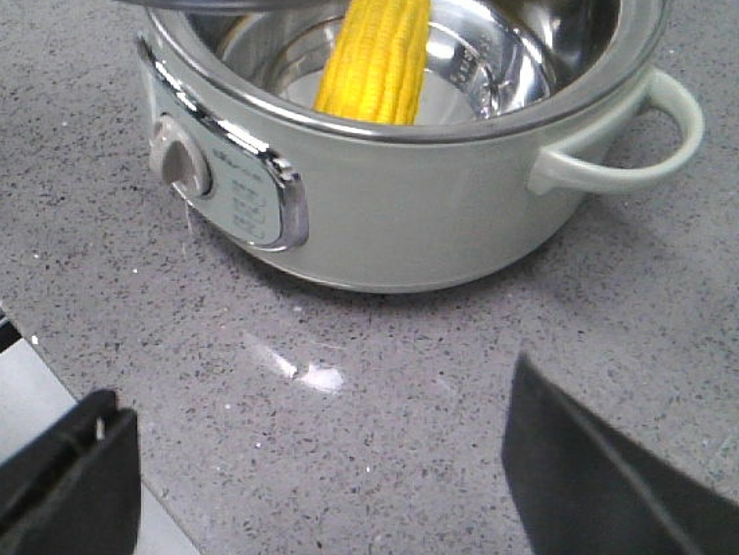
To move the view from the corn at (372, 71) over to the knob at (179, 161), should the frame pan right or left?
left
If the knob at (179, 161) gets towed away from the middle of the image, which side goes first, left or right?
left
